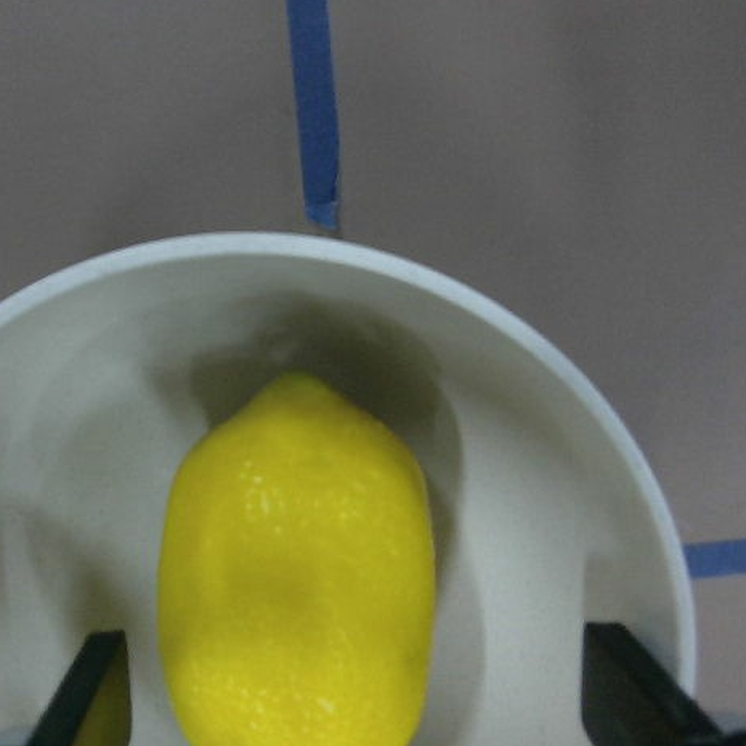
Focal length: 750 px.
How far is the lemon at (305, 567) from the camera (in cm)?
15.1
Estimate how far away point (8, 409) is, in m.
0.153
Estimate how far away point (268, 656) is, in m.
0.138
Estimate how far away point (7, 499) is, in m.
0.168
